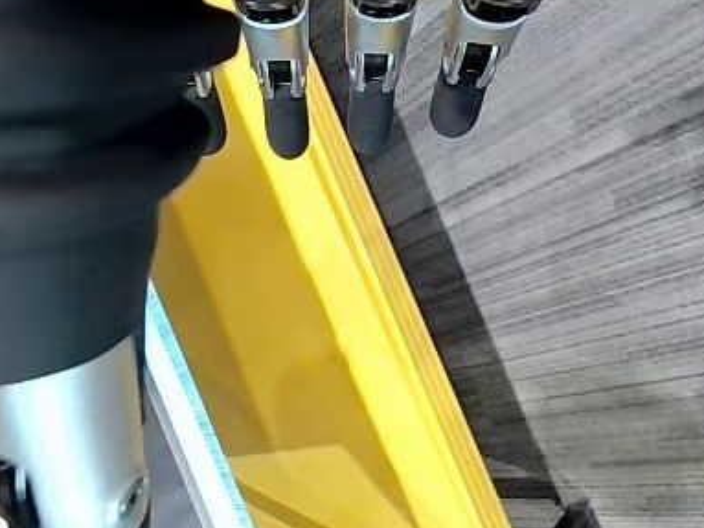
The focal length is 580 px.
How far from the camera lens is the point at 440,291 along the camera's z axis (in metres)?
0.678

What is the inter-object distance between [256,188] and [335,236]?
10.7 cm

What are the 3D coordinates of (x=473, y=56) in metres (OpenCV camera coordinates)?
(0.030, -0.052, 0.143)

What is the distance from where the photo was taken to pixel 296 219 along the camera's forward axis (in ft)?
1.753

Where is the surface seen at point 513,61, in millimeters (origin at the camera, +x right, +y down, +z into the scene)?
(160, -200, 569)

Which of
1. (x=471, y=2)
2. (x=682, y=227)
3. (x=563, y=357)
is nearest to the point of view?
(x=471, y=2)

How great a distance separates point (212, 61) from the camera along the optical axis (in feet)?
0.203

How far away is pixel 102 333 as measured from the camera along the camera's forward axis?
6.5 centimetres

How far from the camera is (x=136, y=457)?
0.079m

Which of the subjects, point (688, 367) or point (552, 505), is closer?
point (688, 367)

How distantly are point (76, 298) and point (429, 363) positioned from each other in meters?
0.479

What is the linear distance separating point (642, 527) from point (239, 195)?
0.537 meters

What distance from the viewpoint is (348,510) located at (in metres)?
0.631

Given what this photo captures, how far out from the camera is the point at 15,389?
6.3 cm

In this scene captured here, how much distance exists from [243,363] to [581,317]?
37.7 cm

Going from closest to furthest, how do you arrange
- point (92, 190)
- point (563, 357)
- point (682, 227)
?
point (92, 190), point (682, 227), point (563, 357)

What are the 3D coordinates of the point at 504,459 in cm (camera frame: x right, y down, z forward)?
(18.0, 22.9, 69.3)

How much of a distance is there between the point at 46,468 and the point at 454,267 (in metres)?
0.606

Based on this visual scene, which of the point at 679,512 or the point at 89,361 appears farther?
the point at 679,512

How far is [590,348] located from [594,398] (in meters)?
0.054

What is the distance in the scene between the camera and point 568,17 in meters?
0.542

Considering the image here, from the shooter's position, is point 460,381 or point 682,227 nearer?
point 682,227

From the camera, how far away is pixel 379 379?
528mm
